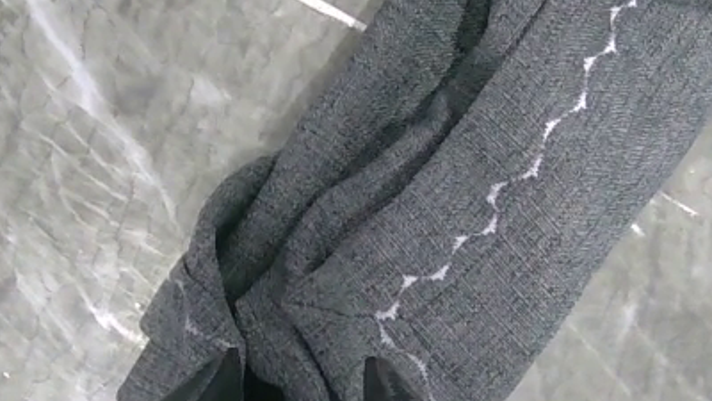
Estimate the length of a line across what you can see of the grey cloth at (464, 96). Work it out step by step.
Real span: about 9.2 cm
Endpoints: (371, 25), (630, 222)
Span in pixels = sqrt((630 - 371)^2 + (222 - 25)^2) = 325 px
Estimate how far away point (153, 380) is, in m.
0.176
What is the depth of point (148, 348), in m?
0.176
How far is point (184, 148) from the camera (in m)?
0.199
